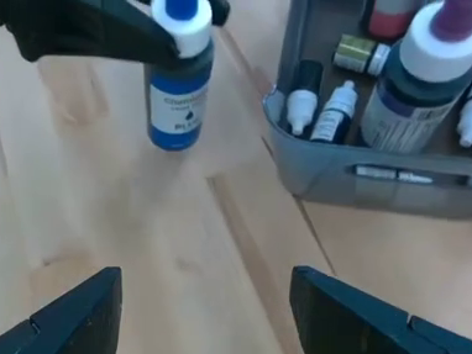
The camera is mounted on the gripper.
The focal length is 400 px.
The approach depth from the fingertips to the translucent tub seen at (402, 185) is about 91mm.
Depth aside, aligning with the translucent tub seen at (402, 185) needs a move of 97mm to the right and 5mm up.
